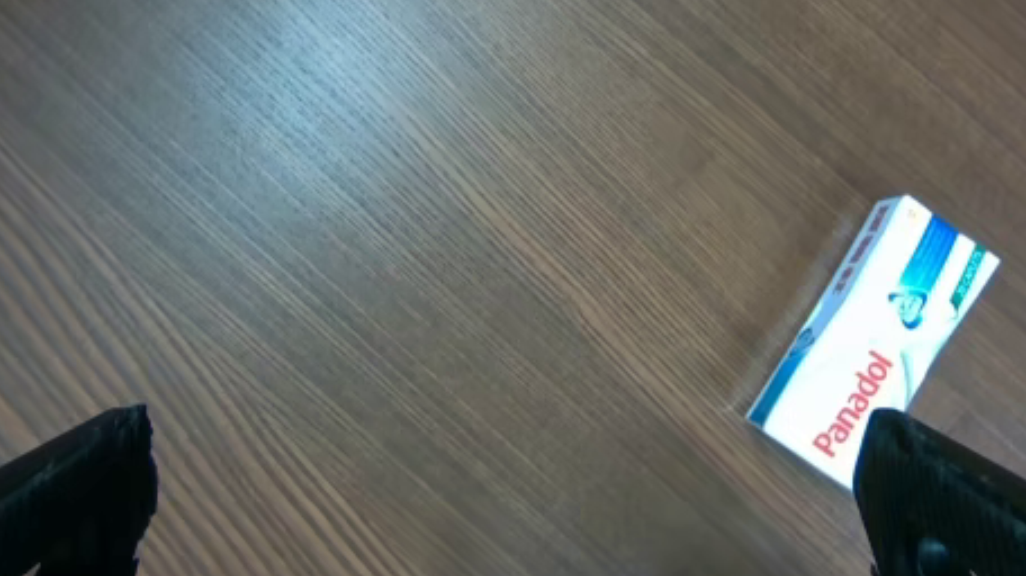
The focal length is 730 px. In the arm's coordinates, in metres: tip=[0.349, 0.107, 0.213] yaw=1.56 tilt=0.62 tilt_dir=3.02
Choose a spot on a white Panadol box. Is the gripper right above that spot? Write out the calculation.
White Panadol box: pixel (910, 275)
Spot straight below the gripper: (464, 345)
Gap right in the picture: about 0.188 m
Gap up in the picture: about 0.032 m
Picture right, in the arm's axes = (cos(yaw), sin(yaw)) = (cos(1.56), sin(1.56)) = (0.011, 1.000)
Picture up, in the arm's axes = (-sin(yaw), cos(yaw)) = (-1.000, 0.011)
Move = gap right * picture right + gap up * picture up = 0.188 * (0.011, 1.000) + 0.032 * (-1.000, 0.011) = (-0.030, 0.188) m
New position = tip + move = (0.349, 0.107) + (-0.030, 0.188) = (0.319, 0.295) m
Length of the move = sqrt((-0.030)^2 + 0.188^2) = 0.190 m
Lined up (within 0.02 m)? 0.190 >= 0.02, so no
